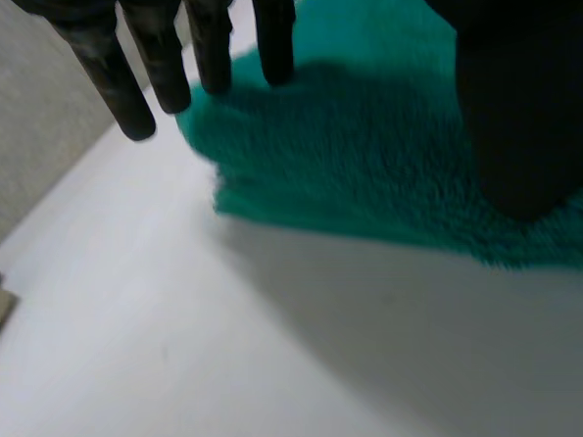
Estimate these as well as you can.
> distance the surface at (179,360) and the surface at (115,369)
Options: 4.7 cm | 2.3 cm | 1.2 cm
4.7 cm
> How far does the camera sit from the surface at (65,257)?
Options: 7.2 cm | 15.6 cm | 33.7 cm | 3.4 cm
33.7 cm
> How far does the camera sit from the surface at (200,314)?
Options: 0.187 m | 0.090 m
0.187 m
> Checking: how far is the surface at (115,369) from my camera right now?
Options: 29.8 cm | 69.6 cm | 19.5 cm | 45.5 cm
19.5 cm
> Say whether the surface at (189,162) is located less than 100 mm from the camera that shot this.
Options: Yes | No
No
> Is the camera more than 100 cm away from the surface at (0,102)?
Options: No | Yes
No
